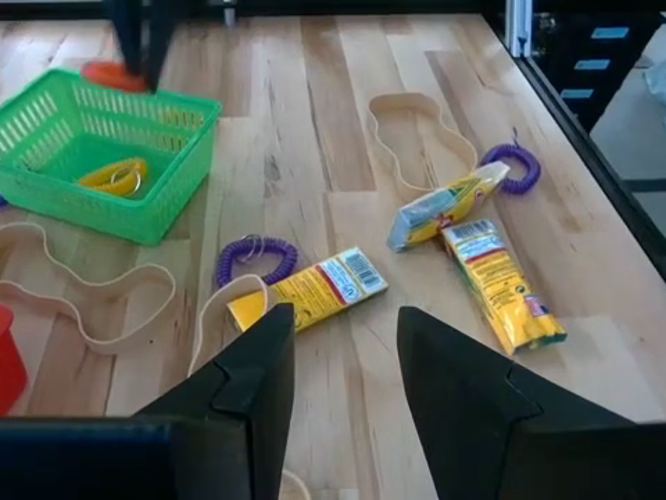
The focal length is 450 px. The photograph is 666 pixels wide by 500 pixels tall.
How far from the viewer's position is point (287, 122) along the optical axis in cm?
40.9

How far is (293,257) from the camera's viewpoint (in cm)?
30.5

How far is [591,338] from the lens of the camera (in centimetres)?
28.7

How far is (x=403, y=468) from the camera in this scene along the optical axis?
0.231m

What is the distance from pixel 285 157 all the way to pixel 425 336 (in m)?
0.310

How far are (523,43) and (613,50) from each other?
0.203 meters

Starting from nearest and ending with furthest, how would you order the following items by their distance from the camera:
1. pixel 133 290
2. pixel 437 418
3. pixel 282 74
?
1. pixel 437 418
2. pixel 133 290
3. pixel 282 74

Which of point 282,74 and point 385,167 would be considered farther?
point 282,74

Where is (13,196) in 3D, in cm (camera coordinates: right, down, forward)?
(-23.0, -3.8, 30.7)

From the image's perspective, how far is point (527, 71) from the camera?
0.488m

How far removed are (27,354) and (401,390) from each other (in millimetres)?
221

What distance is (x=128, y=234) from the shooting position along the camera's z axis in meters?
0.298

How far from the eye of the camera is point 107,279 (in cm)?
28.9

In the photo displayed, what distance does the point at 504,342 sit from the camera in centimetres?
27.0

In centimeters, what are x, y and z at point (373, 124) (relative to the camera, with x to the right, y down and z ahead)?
(3.6, -11.4, 41.3)

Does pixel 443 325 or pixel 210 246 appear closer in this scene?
pixel 443 325

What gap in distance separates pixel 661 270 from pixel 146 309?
1.147ft

